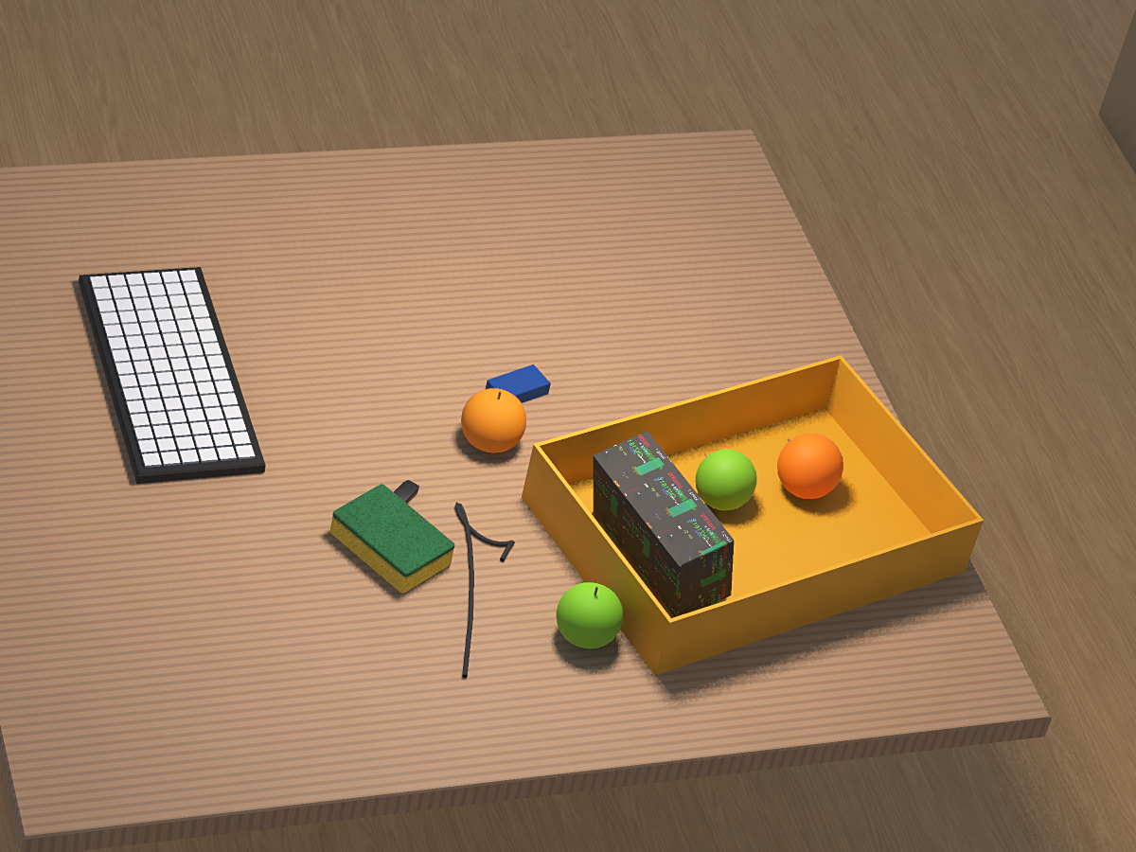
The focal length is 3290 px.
Input: Compute the depth of the keyboard @ <170, 375> in camera coordinates.
Output: about 3.35 m
Input: Let me know the depth of the box @ <663, 524>.
Output: about 3.21 m
Input: Based on this photo, what's the distance between the sponge @ <392, 538> and the keyboard @ <170, 375>?
Output: about 0.31 m
Input: What's the z-distance of the sponge @ <392, 538> from the camera?
Output: about 3.22 m
Input: Range to the point at <381, 831>?
Output: about 3.79 m
Input: Can you measure the point at <790, 462> to the box @ <663, 524>?
Output: about 0.21 m
Input: What is the distance between the point at <98, 275> and the point at <584, 564>, measured point to point?
Output: about 0.62 m
Input: Say the depth of the point at <584, 564>.
Output: about 3.25 m
